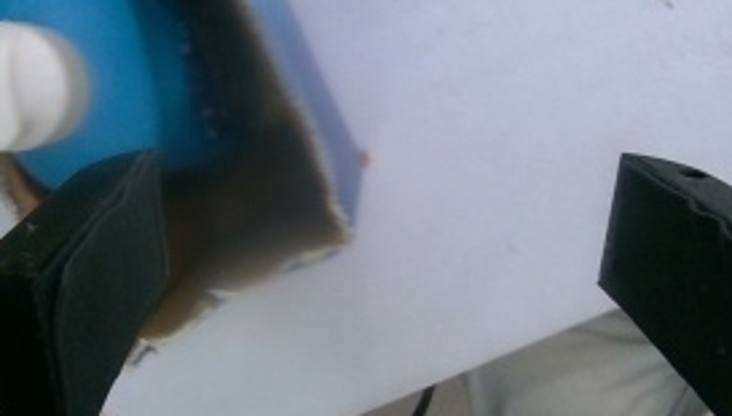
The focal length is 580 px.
The surface at (52, 296) and the surface at (400, 106): which of them is farther from the lens? the surface at (400, 106)
Tell me the distance between the surface at (459, 60) and the white cap near (17, 87). (Unit: inches) A rough figure will do. 10 inches
Please estimate how far the surface at (79, 406) lies from the surface at (443, 173). (Unit: inches) A rough figure will do. 11 inches
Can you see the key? no
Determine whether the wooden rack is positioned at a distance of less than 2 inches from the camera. not in the image
